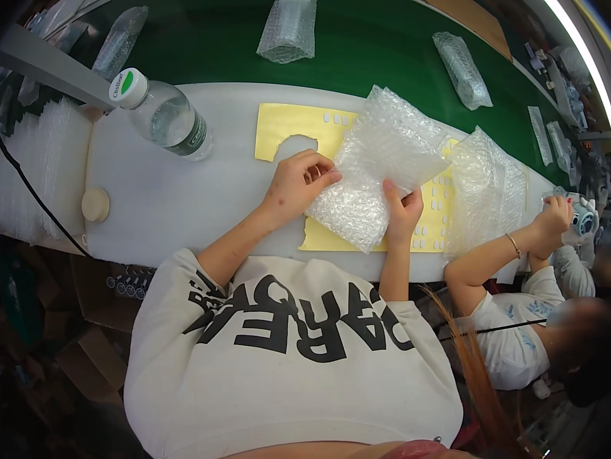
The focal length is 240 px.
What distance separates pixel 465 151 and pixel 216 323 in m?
0.462

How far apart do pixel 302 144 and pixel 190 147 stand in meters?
0.177

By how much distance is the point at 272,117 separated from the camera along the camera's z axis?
0.344 meters

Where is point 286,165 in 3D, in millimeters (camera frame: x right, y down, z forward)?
(-24, -82, 292)

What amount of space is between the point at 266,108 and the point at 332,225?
21.6 centimetres

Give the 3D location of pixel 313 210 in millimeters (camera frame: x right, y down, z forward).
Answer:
(12, -27, 333)

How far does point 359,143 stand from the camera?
0.302 m

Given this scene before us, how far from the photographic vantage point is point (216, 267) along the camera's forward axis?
312mm

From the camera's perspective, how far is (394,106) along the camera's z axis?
263mm

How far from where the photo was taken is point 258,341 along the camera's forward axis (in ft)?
0.637

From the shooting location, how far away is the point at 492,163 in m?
0.410

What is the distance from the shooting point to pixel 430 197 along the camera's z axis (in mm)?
400

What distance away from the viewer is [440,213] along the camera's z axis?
0.407 meters

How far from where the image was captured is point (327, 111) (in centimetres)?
35.3

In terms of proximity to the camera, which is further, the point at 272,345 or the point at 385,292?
the point at 385,292

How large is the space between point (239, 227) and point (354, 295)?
0.587 ft

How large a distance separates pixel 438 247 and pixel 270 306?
354mm

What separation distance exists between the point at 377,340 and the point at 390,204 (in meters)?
0.198

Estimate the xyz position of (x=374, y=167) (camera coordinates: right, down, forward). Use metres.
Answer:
(0.099, -0.088, 0.317)
